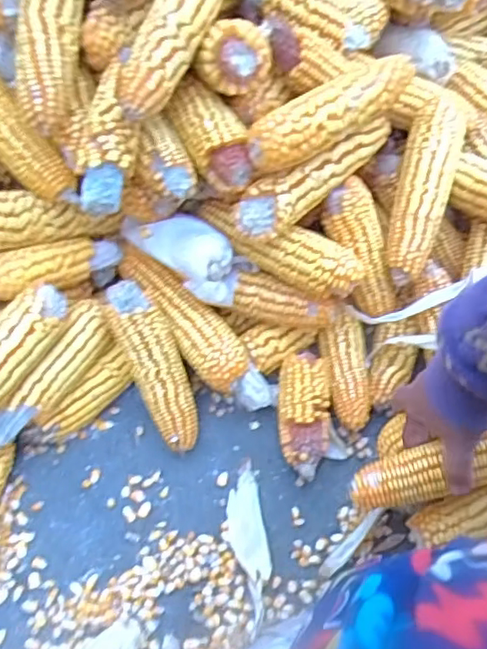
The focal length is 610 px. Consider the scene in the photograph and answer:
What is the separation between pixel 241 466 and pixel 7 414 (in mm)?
225

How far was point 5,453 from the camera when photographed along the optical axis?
552 millimetres

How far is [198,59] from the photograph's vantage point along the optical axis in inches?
21.22

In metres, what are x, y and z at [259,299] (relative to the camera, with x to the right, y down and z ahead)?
(0.016, -0.024, 0.608)

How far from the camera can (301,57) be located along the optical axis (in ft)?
1.822

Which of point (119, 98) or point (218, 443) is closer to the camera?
point (119, 98)

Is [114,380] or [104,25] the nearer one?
[104,25]

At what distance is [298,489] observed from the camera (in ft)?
1.930

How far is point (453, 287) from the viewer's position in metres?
0.596

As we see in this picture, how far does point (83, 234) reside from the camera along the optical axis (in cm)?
59.6

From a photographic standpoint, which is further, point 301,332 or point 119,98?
point 301,332

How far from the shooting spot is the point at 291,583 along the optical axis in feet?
1.772

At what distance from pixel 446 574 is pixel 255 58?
17.18 inches

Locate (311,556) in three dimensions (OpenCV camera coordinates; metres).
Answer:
(0.064, 0.216, 0.553)

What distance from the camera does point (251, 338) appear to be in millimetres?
622

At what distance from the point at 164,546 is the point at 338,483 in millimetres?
179

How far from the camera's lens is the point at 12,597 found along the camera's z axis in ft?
1.713

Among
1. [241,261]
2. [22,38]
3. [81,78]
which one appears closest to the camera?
[22,38]

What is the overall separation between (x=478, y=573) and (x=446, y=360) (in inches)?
10.96

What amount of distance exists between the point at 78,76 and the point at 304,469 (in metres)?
0.403

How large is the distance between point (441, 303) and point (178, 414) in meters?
0.280

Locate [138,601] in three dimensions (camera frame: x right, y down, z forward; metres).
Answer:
(-0.092, 0.245, 0.523)

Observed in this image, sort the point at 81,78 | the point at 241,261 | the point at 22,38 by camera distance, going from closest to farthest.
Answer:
the point at 22,38 < the point at 81,78 < the point at 241,261
